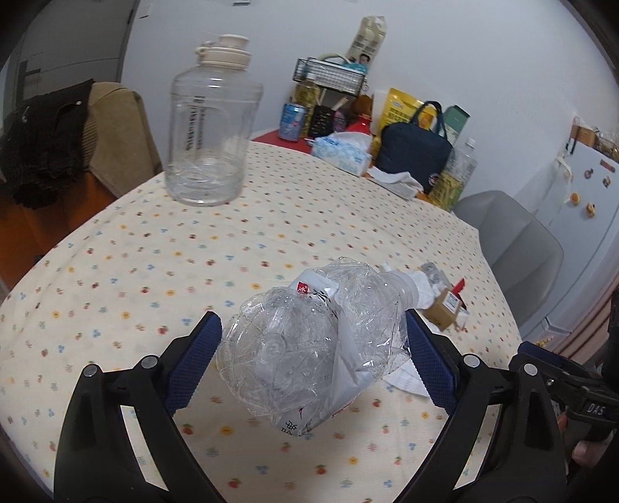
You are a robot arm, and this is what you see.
Operator: What's the depth of pixel column 445, row 313 in this frame? Use millimeters. Roughly is fine. Reply in plain English.
Robot: The depth of pixel column 445, row 313 is 223 millimetres.
Operator: Could you estimate how far pixel column 306, row 442 is from the camera? Use millimeters. Roughly is fine. Reply in plain English.
Robot: Pixel column 306, row 442 sits 121 millimetres from the camera.
Operator: Along the viewing direction, how far away is pixel column 400, row 205? Use millimeters. Roughly is fine. Reply in plain English.
Robot: Pixel column 400, row 205 lies at roughly 502 millimetres from the camera.
Operator: Pixel column 138, row 236 or pixel column 376, row 237: which one is farther away from the camera? Reply in plain English.
Robot: Comparing how far pixel column 138, row 236 and pixel column 376, row 237 are from the camera, the farther is pixel column 376, row 237.
